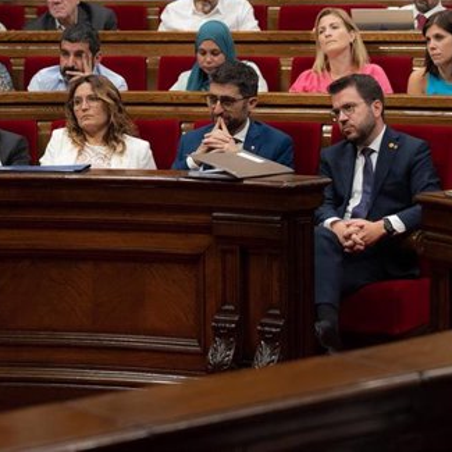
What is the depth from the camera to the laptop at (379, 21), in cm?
1028.4
